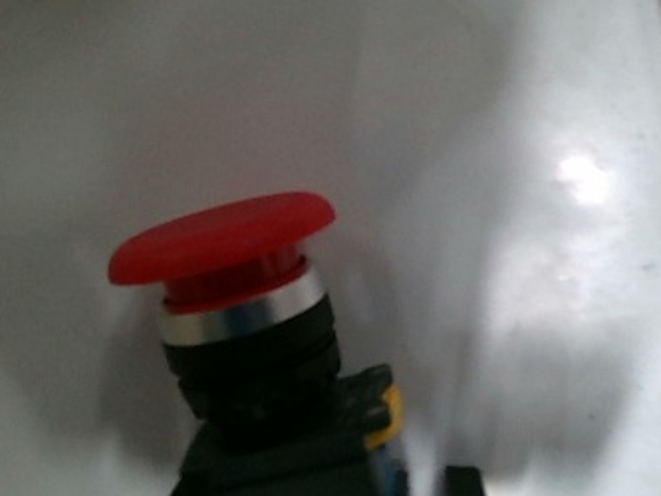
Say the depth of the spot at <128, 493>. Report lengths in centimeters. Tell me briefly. The range from the camera to the spot at <128, 493> is 17.5 cm.
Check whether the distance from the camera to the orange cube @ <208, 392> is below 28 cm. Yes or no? I can't spot any orange cube.
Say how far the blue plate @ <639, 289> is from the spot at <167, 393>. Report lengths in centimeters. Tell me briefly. This image doesn't seem to have a blue plate in it.
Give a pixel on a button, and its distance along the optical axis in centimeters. <249, 350>, 13.8 cm
